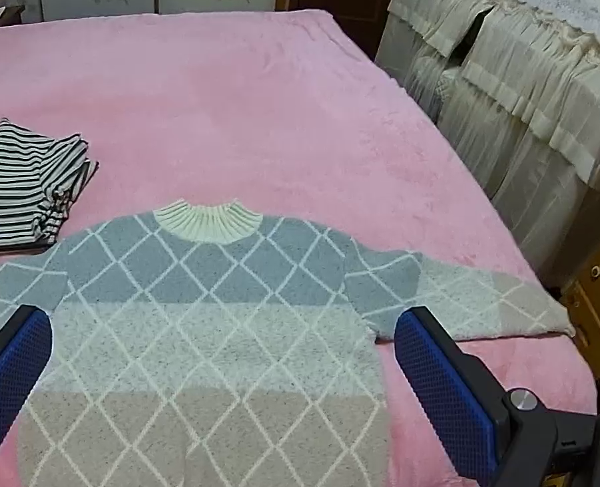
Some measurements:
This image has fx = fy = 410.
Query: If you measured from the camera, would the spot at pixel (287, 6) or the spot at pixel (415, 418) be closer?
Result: spot at pixel (415, 418)
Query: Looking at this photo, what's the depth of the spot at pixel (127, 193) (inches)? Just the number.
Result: 27.1
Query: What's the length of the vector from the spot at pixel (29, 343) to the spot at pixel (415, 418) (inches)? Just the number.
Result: 19.7
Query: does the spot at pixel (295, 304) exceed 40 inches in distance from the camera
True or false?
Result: False.
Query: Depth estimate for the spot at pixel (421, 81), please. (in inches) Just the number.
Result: 67.1
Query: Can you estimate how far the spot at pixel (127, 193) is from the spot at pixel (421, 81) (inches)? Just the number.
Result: 58.3
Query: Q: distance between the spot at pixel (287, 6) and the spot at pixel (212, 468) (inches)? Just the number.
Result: 95.3
